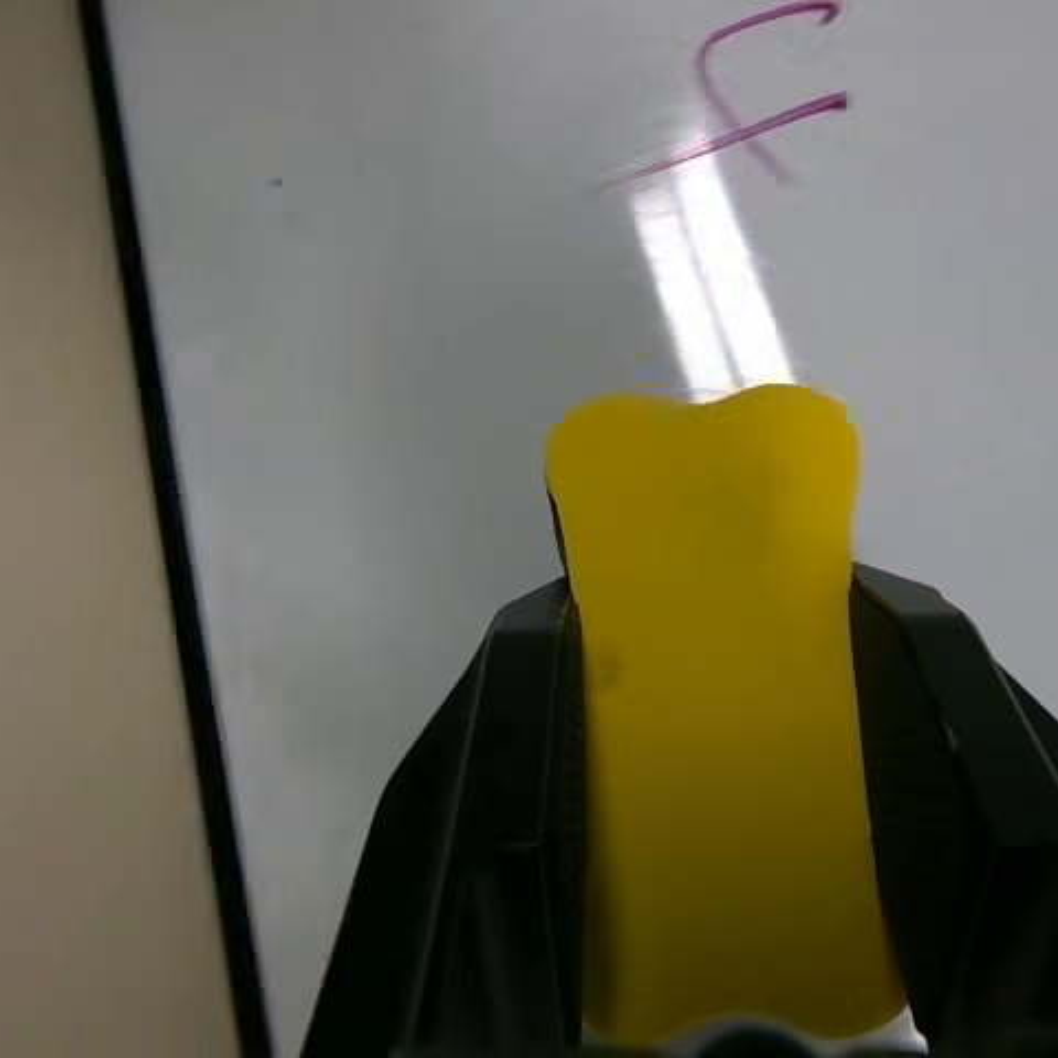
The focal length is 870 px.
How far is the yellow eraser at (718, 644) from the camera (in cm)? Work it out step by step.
Actual span ≈ 5.8 cm
Opposite edges: (702, 406), (744, 1013)
Span in pixels = √((744 − 702)² + (1013 − 406)²) = 608 px
Depth = focal length × actual span / span in pixels = 870 × 5.8 / 608 = 8.3 cm
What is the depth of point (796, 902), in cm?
7.8
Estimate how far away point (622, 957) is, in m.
0.077
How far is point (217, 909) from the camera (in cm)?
12.6
